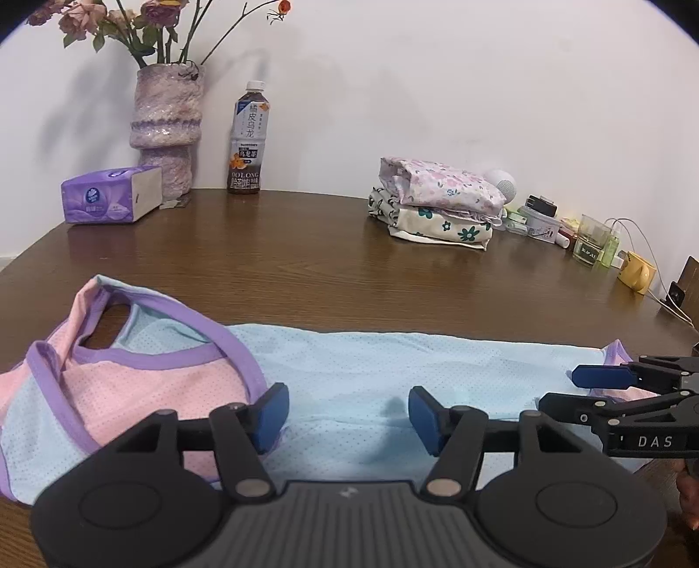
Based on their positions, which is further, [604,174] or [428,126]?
[604,174]

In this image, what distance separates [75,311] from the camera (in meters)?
0.162

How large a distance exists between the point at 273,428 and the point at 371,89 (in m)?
0.639

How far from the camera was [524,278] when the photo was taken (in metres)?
0.417

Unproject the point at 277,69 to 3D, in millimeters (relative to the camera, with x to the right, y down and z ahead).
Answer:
(-135, -462, 469)

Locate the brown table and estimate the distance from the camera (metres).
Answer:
[306,262], 0.329 metres

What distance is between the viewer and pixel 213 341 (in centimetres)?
19.0

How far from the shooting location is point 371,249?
0.392 meters

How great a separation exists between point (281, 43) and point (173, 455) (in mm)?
666

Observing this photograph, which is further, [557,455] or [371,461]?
[371,461]

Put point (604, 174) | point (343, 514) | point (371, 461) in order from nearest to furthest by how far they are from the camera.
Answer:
point (343, 514) → point (371, 461) → point (604, 174)

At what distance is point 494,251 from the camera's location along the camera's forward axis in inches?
19.62

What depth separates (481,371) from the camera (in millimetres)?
218

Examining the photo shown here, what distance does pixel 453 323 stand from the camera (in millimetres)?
276

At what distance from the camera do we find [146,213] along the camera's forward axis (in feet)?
1.284

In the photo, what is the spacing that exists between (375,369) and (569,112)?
2.857ft

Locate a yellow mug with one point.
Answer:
(635, 271)

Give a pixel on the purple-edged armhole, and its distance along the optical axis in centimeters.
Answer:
[237,350], 18.3 centimeters

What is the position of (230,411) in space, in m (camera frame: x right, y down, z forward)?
(-0.038, 0.030, 0.096)

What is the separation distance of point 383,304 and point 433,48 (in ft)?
1.931
